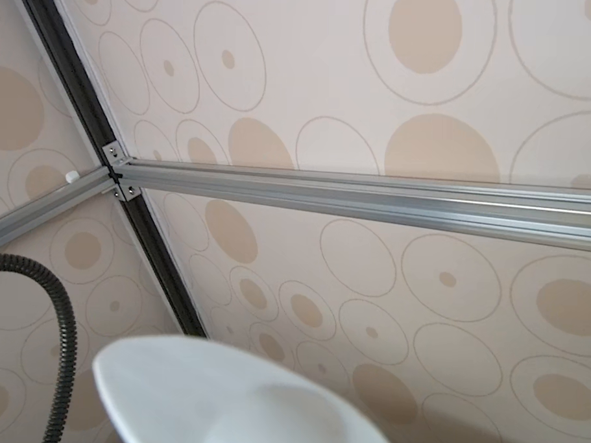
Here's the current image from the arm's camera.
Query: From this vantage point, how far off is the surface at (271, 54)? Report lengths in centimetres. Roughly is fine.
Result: Looks like 44 cm.
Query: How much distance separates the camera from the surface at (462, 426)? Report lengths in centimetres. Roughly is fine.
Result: Roughly 53 cm.
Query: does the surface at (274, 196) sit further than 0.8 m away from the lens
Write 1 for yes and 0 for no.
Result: 0
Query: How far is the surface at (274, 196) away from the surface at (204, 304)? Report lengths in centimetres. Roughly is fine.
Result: Somewhere around 43 cm.
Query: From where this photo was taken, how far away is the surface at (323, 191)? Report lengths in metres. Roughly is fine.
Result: Around 0.44 m.
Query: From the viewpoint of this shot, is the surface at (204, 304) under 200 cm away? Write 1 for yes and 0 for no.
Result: 1
